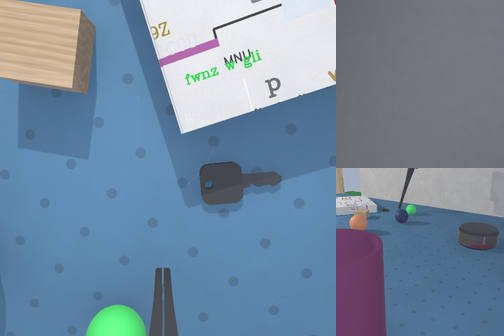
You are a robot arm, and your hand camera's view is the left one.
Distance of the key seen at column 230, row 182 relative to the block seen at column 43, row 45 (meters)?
That's roughly 0.106 meters.
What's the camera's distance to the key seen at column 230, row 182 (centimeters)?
The key seen at column 230, row 182 sits about 14.3 centimeters away.
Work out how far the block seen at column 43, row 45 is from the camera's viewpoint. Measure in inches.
4.8 inches or so.
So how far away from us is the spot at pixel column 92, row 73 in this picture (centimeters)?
It's about 14.3 centimeters away.
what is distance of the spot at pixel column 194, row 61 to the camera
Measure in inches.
4.6 inches, roughly.
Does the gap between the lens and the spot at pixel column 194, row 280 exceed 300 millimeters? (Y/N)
N
